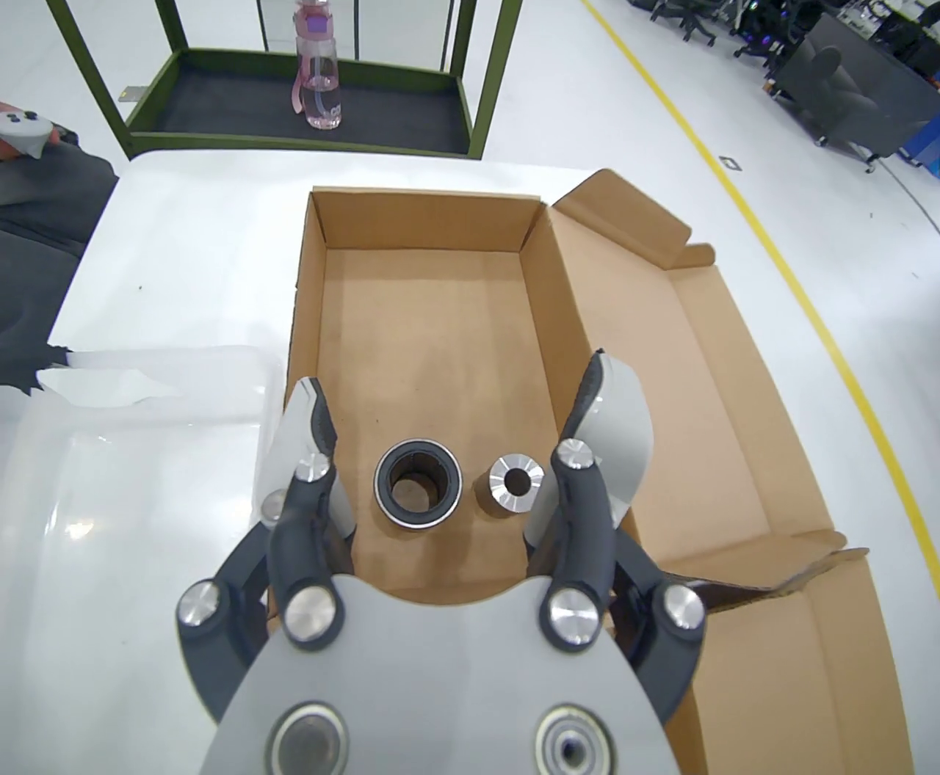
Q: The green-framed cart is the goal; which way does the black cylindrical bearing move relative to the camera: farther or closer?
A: Farther
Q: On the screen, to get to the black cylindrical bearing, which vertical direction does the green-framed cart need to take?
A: Down
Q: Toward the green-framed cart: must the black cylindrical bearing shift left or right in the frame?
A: Left
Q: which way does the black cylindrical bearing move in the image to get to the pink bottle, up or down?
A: Up
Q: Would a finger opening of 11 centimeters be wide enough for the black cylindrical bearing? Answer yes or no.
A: Yes
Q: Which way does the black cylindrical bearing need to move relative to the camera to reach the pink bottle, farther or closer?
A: Farther
